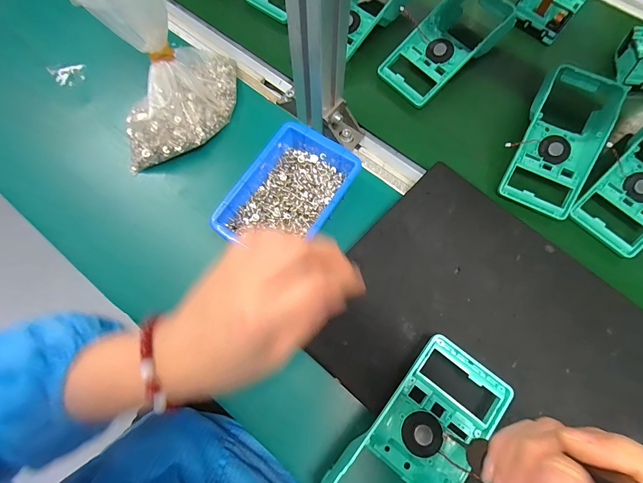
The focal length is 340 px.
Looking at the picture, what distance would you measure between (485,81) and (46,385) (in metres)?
0.558

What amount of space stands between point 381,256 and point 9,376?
0.303 metres

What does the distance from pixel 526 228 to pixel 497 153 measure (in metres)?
0.125

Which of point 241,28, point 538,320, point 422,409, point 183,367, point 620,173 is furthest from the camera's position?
point 241,28

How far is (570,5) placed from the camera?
45.2 centimetres

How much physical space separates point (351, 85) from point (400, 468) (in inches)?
17.51

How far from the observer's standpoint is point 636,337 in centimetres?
31.5

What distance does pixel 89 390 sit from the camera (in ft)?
0.736

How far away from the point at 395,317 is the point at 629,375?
217 millimetres

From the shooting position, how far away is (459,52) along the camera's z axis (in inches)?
17.58

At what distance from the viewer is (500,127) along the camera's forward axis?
439 millimetres

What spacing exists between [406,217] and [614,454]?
255 millimetres

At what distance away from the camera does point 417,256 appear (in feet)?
1.150

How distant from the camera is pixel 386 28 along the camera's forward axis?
1.563 ft

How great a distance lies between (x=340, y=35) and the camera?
0.312m

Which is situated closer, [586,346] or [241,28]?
[586,346]

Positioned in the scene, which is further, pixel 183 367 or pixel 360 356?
pixel 360 356

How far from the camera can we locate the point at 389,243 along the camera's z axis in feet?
1.168

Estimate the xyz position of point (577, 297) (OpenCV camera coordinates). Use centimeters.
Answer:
(25.0, 5.5, 33.1)

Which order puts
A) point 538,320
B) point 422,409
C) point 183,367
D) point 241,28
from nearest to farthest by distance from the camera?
point 183,367, point 422,409, point 538,320, point 241,28

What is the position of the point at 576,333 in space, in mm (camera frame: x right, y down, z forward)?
(243, 87, 323)

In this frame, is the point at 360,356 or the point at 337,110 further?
the point at 337,110

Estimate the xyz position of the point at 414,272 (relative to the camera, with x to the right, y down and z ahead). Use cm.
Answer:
(9.4, 3.1, 34.6)
